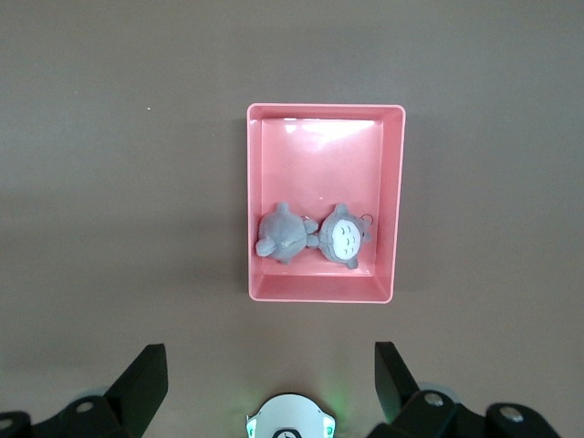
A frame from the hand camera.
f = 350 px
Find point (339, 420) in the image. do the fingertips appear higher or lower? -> higher
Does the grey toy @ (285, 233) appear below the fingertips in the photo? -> no
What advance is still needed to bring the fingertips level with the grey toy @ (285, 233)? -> 17.5 inches
